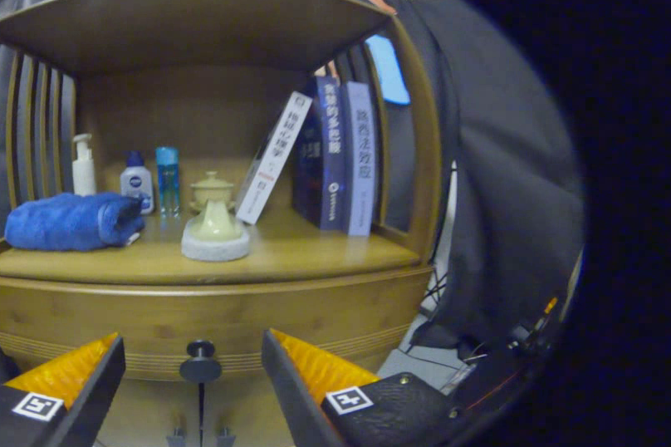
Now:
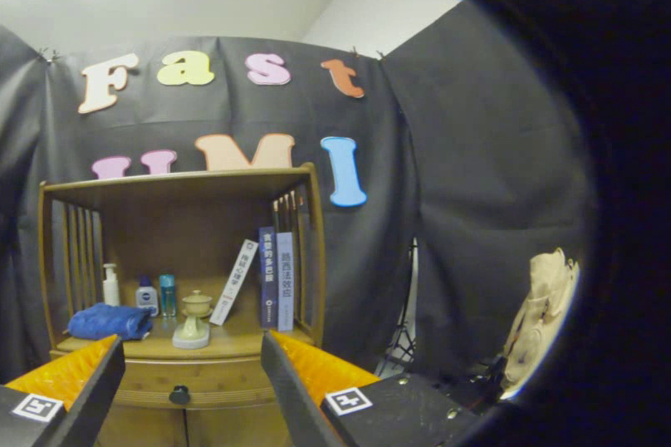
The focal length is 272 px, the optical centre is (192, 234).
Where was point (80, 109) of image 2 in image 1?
out of view
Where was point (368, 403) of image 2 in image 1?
on the gripper
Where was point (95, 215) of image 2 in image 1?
[68, 80]
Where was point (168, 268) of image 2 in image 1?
[169, 143]
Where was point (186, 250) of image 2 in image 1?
[194, 123]
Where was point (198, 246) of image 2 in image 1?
[213, 117]
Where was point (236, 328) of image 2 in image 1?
[278, 230]
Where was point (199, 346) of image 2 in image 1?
[233, 254]
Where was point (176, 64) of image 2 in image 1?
out of view
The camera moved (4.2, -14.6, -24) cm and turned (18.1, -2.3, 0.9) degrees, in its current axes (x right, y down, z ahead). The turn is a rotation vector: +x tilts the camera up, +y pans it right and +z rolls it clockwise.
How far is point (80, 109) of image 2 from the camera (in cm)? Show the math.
Same point in image 1: out of view, so can't triangulate
Estimated depth ~ 98.3 cm
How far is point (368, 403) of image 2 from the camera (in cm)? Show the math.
Same point in image 1: it moves with the camera, so can't triangulate
Estimated depth ~ 5.6 cm
